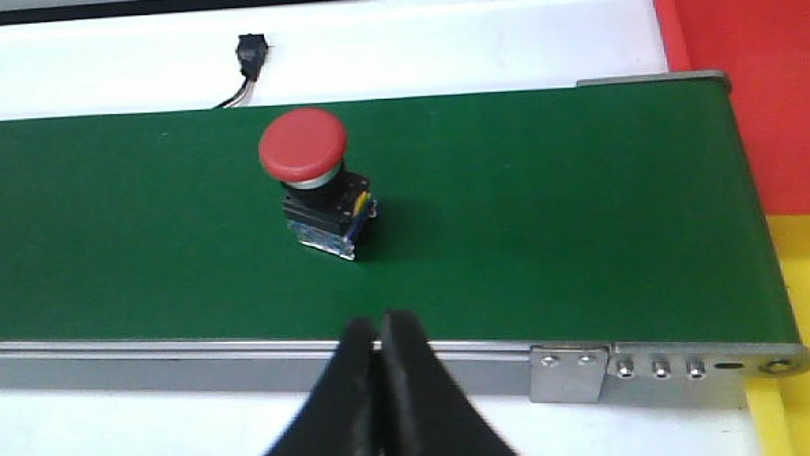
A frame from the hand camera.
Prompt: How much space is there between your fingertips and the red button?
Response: It's 17.7 cm.

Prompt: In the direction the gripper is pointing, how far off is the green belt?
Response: About 20.4 cm, forward only.

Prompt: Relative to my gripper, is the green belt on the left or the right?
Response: For the green belt, it's right.

